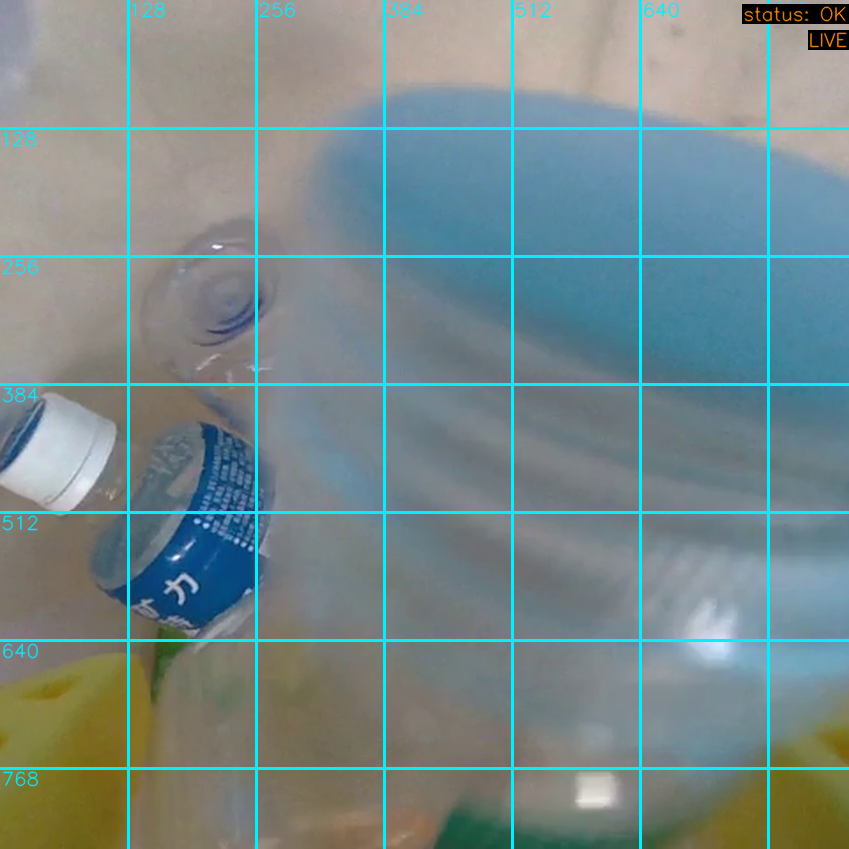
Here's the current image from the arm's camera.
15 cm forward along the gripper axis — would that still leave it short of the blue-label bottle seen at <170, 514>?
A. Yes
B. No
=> B
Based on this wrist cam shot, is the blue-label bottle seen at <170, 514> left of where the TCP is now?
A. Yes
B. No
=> A
